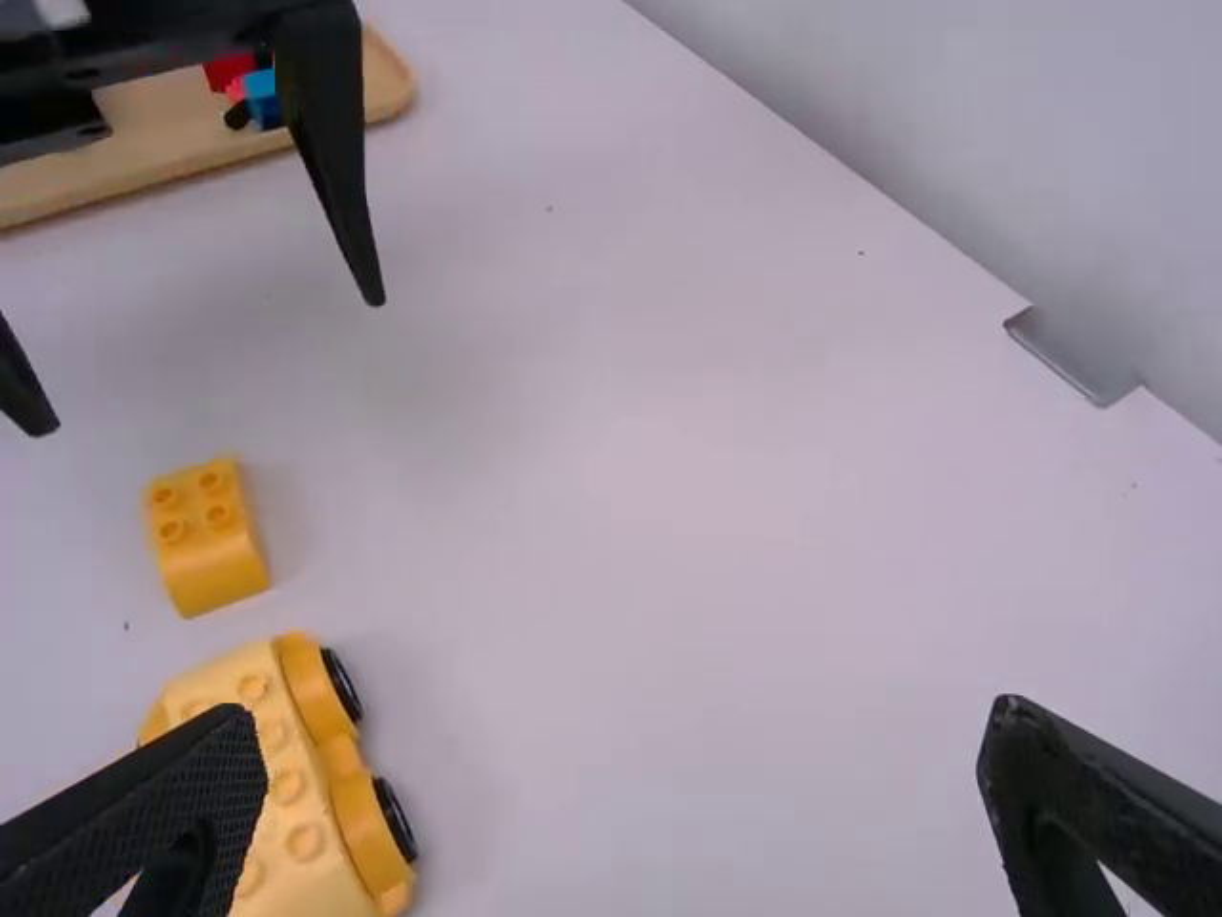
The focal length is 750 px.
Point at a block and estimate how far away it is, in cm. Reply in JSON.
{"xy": [197, 511], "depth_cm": 27.4}
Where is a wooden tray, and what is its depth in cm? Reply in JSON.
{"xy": [172, 134], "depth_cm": 43.1}
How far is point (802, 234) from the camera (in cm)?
41.9
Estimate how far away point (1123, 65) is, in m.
0.338
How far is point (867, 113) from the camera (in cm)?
46.0
